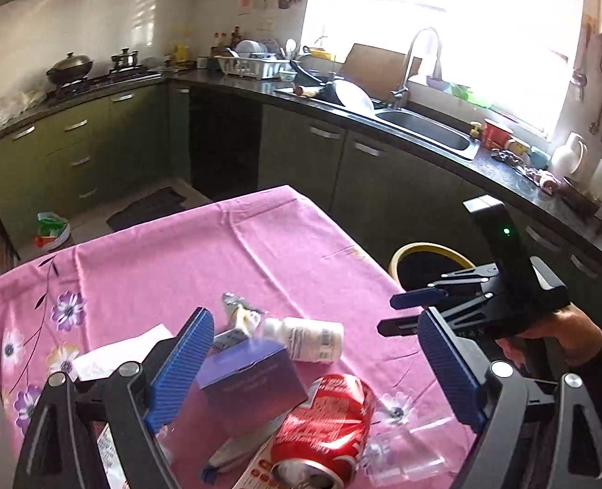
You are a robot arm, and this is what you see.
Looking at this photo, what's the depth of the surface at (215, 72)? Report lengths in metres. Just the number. 1.51
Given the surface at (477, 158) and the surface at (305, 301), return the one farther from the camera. surface at (477, 158)
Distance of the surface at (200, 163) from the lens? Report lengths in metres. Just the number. 1.53
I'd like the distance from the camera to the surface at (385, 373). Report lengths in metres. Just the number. 0.30
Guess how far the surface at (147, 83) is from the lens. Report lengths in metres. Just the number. 1.31
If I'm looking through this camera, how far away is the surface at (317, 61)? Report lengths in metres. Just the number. 1.33
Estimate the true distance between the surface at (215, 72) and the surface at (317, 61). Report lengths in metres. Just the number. 0.67
